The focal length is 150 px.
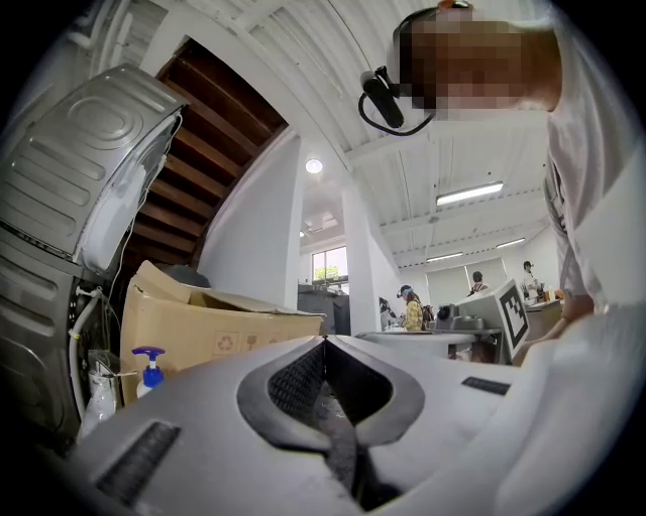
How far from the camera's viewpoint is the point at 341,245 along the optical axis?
141.79 inches

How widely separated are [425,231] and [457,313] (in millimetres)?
3952

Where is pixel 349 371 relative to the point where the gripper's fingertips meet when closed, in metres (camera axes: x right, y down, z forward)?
(0.007, 0.014, -0.034)

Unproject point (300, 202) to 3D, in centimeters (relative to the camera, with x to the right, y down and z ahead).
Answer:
(-16.5, -38.5, 101.7)

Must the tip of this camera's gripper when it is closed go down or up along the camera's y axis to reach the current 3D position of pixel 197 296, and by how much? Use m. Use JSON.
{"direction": "down", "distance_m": 0.133}

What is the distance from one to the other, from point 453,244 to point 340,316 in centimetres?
450.8

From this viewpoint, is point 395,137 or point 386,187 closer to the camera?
point 395,137

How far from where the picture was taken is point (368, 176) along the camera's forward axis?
2048 mm

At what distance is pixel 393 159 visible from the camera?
1.732m

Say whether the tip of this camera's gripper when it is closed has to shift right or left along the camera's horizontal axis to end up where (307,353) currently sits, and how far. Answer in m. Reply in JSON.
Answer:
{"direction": "left", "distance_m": 0.018}

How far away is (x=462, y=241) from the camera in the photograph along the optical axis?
11.881 feet

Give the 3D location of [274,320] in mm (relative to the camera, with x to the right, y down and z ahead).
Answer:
(-125, 160, 355)

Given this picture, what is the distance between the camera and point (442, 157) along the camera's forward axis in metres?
1.556

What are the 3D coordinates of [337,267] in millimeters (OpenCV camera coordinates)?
(327, 250, 3641)

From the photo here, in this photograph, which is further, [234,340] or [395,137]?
[395,137]

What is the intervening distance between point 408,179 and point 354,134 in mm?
1105

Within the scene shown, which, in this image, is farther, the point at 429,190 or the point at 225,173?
the point at 429,190

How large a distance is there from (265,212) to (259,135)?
91.0cm

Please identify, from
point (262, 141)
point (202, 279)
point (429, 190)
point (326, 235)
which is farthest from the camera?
point (326, 235)

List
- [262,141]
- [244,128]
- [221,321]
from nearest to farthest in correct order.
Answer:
[221,321] → [244,128] → [262,141]

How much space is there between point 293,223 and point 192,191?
4.525 ft

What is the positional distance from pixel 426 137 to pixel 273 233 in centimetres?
186.6

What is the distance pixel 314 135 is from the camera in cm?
125.6

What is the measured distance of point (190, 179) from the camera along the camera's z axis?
110.7 centimetres

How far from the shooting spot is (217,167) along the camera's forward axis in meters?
1.212

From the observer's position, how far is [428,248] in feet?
13.162

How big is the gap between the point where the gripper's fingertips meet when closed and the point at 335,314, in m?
1.462
